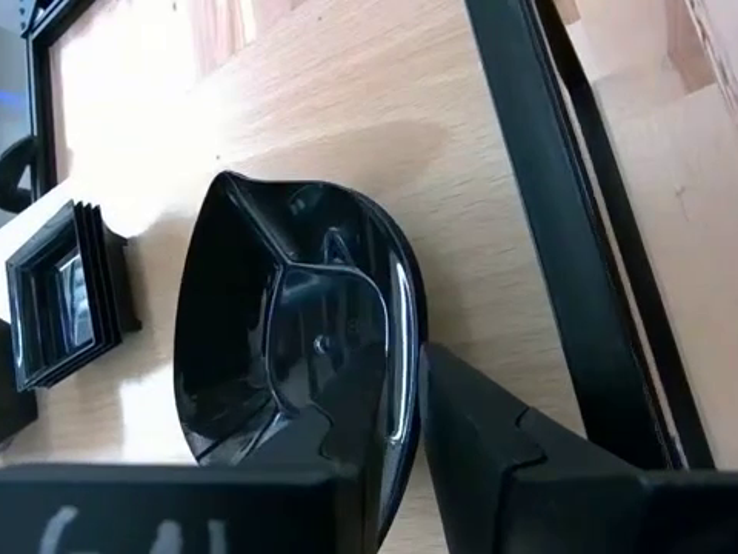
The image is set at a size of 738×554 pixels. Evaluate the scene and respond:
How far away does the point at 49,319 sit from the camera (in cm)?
22.3

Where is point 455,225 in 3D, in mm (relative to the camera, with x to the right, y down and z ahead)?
(25, -15, 146)

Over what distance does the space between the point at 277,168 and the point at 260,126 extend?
0.021 m

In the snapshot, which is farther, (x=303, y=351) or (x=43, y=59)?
(x=43, y=59)

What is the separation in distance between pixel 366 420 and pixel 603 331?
0.050 m

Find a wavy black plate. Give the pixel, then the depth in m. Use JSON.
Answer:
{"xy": [291, 333], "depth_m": 0.160}

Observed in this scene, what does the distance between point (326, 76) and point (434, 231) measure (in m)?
0.074

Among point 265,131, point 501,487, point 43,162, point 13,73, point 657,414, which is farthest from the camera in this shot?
point 13,73

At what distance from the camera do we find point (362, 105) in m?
0.168

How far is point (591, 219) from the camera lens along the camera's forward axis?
94 millimetres

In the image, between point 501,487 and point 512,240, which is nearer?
point 501,487

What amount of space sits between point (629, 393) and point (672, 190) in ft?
0.647

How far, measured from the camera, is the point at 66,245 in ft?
0.709

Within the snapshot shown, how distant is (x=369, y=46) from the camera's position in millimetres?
169

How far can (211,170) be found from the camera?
0.207 m

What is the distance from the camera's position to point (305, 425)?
67 millimetres

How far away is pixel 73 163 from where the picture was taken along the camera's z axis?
545 millimetres

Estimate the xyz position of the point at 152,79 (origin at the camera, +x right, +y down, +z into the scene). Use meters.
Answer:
(-0.210, -0.192, 0.480)
